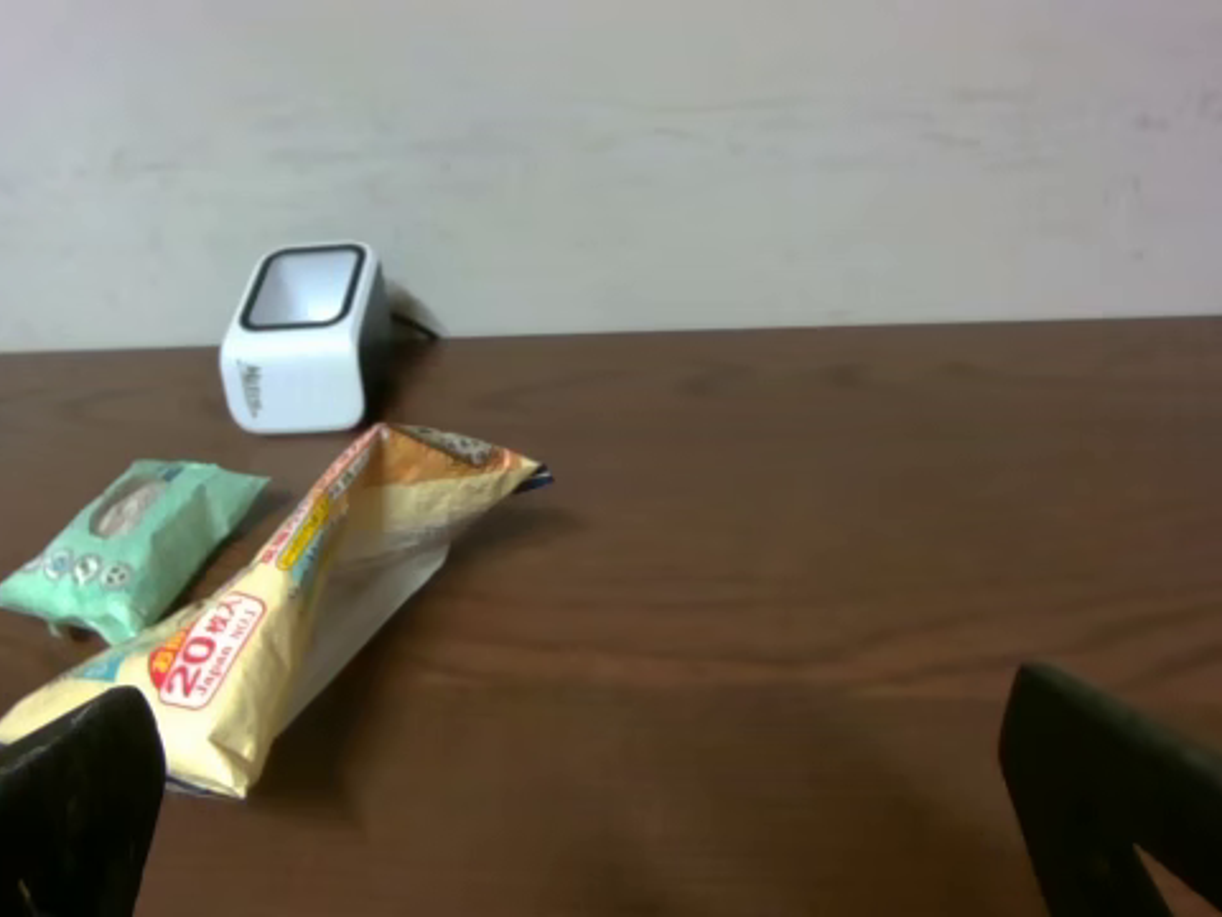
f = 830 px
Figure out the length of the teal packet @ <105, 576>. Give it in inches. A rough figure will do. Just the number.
4
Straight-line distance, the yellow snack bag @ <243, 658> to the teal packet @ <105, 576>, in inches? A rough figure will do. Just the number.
6
